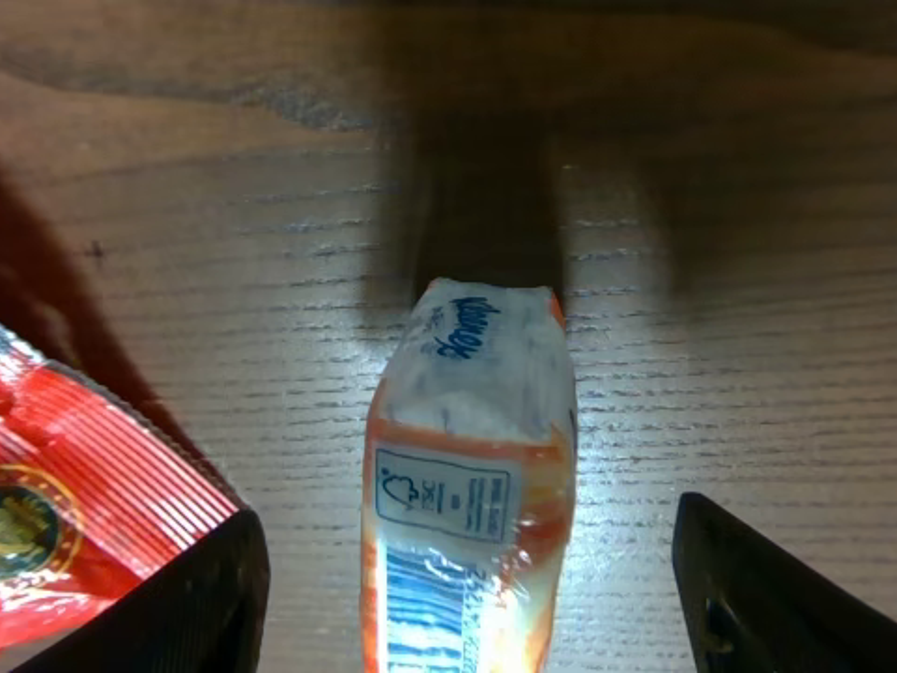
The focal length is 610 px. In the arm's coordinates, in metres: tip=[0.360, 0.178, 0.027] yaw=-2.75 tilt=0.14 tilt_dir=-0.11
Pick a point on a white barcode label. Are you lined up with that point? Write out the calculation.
White barcode label: at (438, 589)
Going straight down, the gripper lands at: (454, 556)
Gap right in the picture ≈ 0.000 m
Gap up in the picture ≈ 0.007 m, ignoring height (the point only appears below the landing spot because of the viewpoint)
Picture right, in the arm's axes = (cos(yaw), sin(yaw)) = (cos(-2.75), sin(-2.75)) = (-0.924, -0.382)
Picture up, in the arm's axes = (-sin(yaw), cos(yaw)) = (0.382, -0.924)
Move = gap right · picture right + gap up · picture up = 0.000 · (-0.924, -0.382) + 0.007 · (0.382, -0.924) = (0.003, -0.006) m
New position = tip + move = (0.360, 0.178) + (0.003, -0.006) = (0.363, 0.172) m
Length of the move = √(0.003² + (-0.006)²) = 0.007 m
Lined up (within 0.02 m)? 0.007 < 0.02, so yes
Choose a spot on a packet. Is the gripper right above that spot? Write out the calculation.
Packet: at (471, 423)
Going straight down, the gripper lands at: (454, 556)
Gap right in the picture ≈ 0.003 m
Gap up in the picture ≈ 0.029 m
Picture right, in the arm's axes = (cos(yaw), sin(yaw)) = (cos(-2.75), sin(-2.75)) = (-0.924, -0.382)
Picture up, in the arm's axes = (-sin(yaw), cos(yaw)) = (0.382, -0.924)
Move = gap right · picture right + gap up · picture up = 0.003 · (-0.924, -0.382) + 0.029 · (0.382, -0.924) = (0.008, -0.028) m
New position = tip + move = (0.360, 0.178) + (0.008, -0.028) = (0.368, 0.150) m
Length of the move = √(0.008² + (-0.028)²) = 0.029 m
Lined up (within 0.02 m)? 0.029 ≥ 0.02, so no
